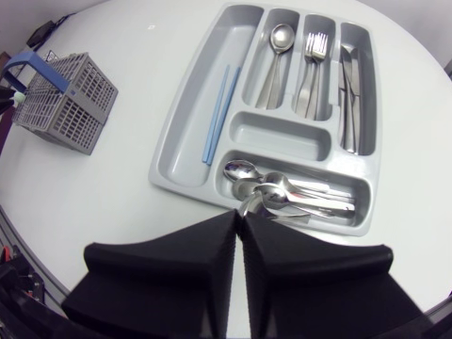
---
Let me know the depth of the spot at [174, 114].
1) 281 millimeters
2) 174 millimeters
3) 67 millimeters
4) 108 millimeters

1

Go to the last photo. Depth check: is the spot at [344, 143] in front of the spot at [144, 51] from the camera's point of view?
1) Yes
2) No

1

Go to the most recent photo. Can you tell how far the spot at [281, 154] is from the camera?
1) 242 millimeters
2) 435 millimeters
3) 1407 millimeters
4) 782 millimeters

1

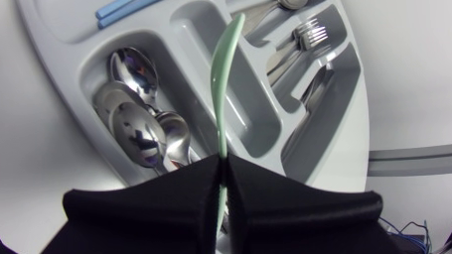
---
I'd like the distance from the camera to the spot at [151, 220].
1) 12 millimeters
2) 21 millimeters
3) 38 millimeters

3

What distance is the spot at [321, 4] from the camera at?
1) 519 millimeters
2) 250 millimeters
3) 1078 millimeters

2

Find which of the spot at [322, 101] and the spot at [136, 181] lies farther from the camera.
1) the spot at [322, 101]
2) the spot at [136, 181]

1

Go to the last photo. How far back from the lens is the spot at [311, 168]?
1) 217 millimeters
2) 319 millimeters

1

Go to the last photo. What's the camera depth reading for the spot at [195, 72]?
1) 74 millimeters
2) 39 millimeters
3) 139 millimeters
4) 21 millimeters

3

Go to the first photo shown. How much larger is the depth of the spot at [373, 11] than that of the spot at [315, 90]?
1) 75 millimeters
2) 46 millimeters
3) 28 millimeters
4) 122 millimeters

2

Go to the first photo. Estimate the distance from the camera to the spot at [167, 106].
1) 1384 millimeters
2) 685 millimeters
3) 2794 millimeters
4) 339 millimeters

4

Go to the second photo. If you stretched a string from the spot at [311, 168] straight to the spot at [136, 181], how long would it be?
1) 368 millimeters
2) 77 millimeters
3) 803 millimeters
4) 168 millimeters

4

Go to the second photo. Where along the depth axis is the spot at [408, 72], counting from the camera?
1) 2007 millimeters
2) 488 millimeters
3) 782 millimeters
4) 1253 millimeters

2

